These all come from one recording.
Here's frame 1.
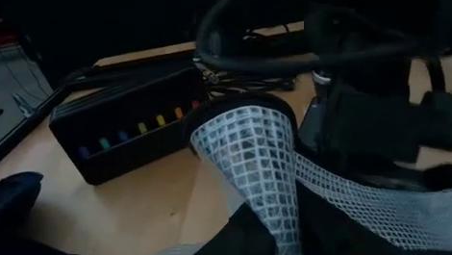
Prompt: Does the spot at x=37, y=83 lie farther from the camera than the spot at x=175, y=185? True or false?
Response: true

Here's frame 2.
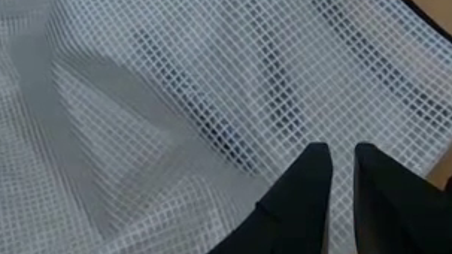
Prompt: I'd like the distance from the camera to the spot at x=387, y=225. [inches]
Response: It's roughly 2.9 inches from the lens.

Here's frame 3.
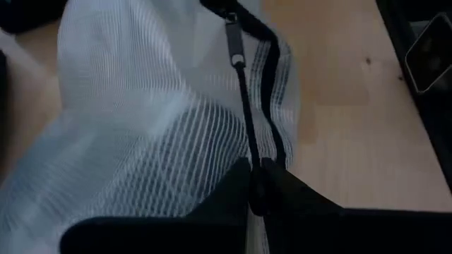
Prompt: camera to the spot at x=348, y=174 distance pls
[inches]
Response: I'd say 6.2 inches.

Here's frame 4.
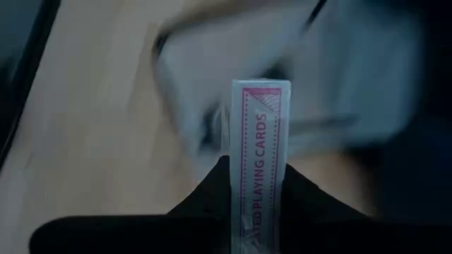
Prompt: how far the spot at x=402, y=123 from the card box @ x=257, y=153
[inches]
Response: Estimated: 13.5 inches.

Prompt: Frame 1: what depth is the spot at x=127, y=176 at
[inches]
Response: About 15.8 inches from the camera.

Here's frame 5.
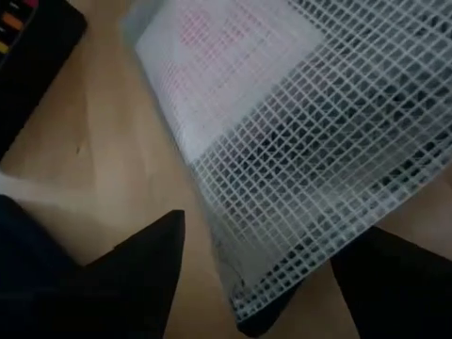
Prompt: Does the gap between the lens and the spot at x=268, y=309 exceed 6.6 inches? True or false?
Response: false

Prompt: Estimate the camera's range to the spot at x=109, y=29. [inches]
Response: Its depth is about 10.7 inches.

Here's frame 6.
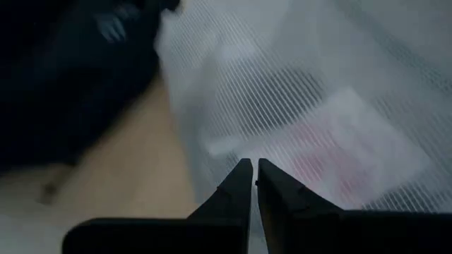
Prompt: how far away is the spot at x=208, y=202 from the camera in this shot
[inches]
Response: The camera is 2.5 inches from the spot at x=208, y=202.

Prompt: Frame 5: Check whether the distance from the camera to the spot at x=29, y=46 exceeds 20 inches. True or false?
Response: false

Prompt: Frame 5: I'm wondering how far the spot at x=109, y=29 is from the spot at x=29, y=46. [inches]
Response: roughly 2.9 inches

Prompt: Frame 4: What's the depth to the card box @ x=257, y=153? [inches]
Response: 3.0 inches or so.

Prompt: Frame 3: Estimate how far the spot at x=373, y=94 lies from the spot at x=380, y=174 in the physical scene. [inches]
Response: roughly 2.8 inches

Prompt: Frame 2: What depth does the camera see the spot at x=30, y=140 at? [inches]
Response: Estimated at 10.1 inches.

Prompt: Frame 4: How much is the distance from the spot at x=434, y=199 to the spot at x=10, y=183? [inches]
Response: Straight line: 20.5 inches.

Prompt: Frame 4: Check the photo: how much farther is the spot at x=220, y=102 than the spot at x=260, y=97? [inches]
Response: It's 10.8 inches deeper.

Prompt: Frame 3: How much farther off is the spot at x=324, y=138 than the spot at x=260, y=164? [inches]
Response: By about 3.1 inches.

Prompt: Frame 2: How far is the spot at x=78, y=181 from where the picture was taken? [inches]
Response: 9.3 inches, roughly.

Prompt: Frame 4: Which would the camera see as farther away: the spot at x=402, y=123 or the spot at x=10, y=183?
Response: The spot at x=402, y=123 is the farther one.

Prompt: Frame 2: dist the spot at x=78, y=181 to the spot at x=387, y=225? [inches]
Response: That's roughly 7.4 inches.

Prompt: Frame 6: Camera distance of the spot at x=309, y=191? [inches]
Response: The spot at x=309, y=191 sits about 2.8 inches away.

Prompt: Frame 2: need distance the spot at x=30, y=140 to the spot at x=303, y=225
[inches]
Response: ~8.6 inches

